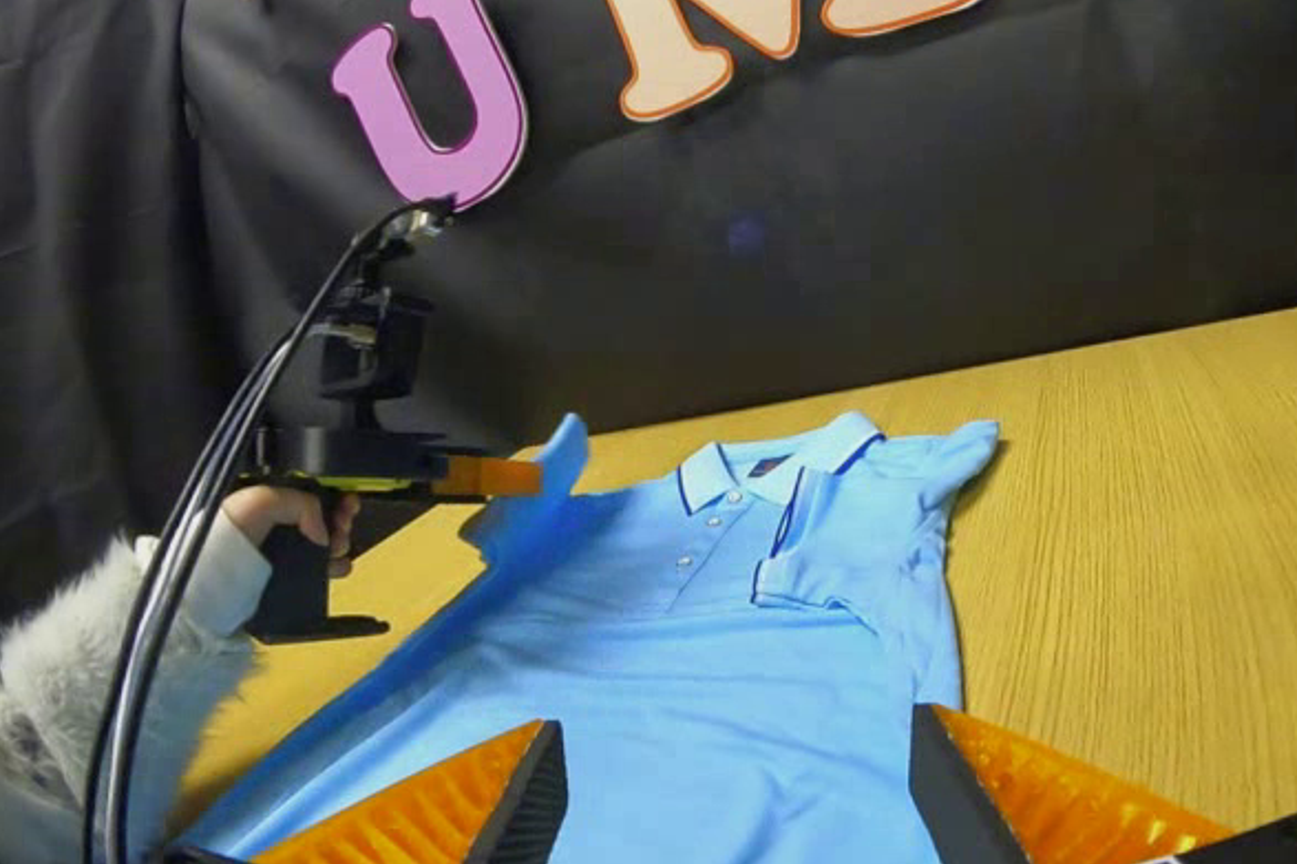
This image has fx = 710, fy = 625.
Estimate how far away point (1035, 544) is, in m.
0.33
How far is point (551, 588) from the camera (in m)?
0.46
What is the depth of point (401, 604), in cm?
51.2
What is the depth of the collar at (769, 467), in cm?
55.5
